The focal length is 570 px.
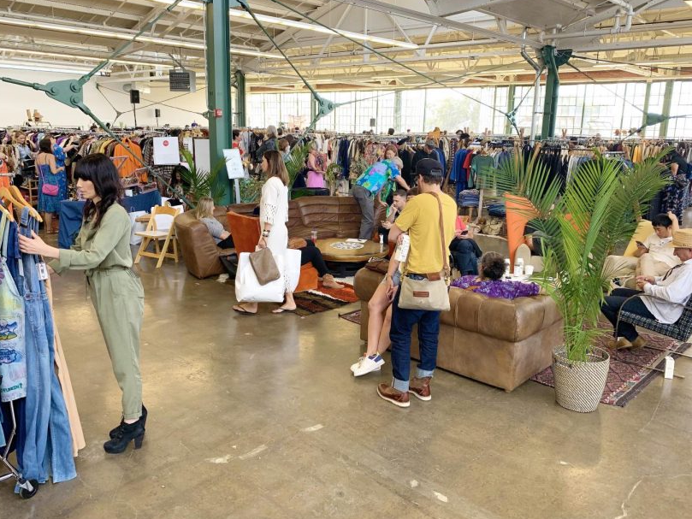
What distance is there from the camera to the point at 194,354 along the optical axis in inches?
164

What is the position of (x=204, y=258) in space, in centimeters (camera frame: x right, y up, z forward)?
(-152, 1, 610)

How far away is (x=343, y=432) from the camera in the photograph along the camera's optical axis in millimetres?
3144

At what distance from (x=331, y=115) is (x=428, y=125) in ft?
15.5

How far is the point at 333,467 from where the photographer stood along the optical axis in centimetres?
282

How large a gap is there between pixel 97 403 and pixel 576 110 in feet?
64.1

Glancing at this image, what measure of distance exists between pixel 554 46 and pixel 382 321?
8907 mm

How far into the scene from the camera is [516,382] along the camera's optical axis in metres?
3.65

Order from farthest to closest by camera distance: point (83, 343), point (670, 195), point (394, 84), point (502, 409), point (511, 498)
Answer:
point (394, 84), point (670, 195), point (83, 343), point (502, 409), point (511, 498)

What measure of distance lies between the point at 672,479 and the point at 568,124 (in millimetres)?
18965

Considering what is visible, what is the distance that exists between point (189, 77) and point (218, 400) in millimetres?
7948

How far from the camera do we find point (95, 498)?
8.29 feet

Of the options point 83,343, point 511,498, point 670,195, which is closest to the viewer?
point 511,498

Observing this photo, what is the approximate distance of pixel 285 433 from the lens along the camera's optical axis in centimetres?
312

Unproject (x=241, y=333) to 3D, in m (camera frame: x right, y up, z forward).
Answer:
(-0.84, -0.59, 4.60)

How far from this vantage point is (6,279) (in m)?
2.34

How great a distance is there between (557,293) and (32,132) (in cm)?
1195

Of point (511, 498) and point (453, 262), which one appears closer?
point (511, 498)

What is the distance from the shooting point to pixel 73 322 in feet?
15.6

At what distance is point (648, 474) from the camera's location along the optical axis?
2853 mm

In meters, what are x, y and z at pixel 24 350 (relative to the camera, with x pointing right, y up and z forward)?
(-1.37, -0.39, 2.41)

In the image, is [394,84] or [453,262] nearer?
[453,262]
